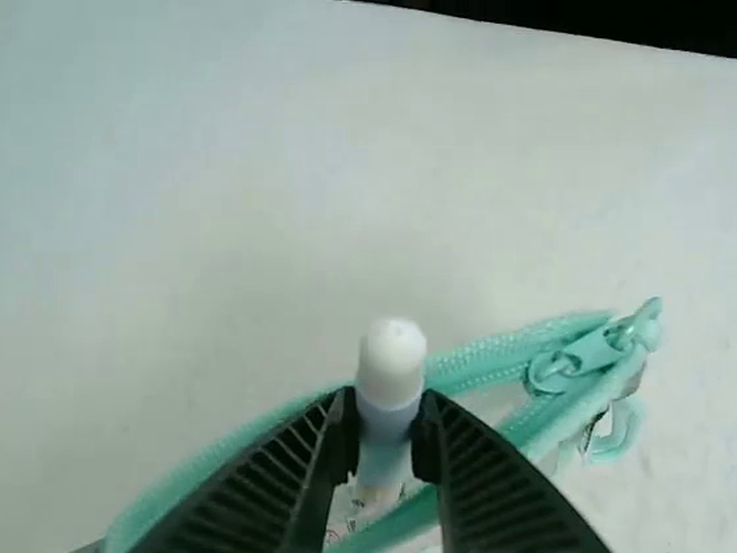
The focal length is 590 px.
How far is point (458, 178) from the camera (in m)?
0.357
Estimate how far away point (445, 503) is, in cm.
10.1
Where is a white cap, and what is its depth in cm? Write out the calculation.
Position in the image: (392, 358)
Edge pixels: (358, 359), (424, 368)
Size in the image = √((424 − 358)² + (368 − 359)²) = 67 px
Real size ≈ 1.5 cm
Depth = focal length × real size ÷ size in the image = 590 × 1.5 ÷ 67 = 13.2 cm
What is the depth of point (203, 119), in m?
0.395
